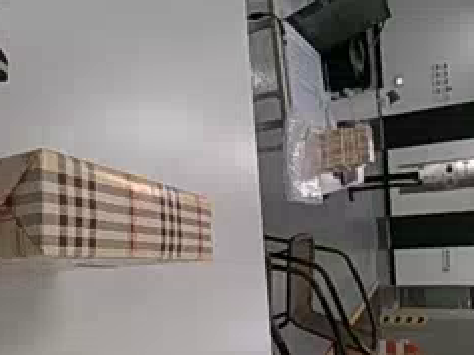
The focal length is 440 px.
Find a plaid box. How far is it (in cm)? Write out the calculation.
Pixel: (37, 203)
Edges: (30, 153), (34, 257)
Size in pixels = sqrt((34 - 30)**2 + (257 - 153)**2) = 104 px
True size ~ 2.9 cm
Depth = focal length * true size / size in pixels = 440 * 2.9 / 104 = 12.3 cm
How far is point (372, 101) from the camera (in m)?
1.443
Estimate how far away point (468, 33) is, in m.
7.250
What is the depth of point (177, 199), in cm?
18.2
